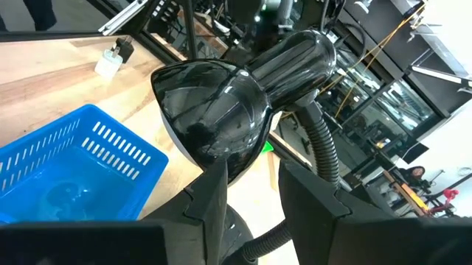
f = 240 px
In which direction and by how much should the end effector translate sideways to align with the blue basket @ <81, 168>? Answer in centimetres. Left 18.6 centimetres
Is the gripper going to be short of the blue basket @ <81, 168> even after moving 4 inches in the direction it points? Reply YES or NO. YES
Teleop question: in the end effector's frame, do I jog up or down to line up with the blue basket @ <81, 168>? Down
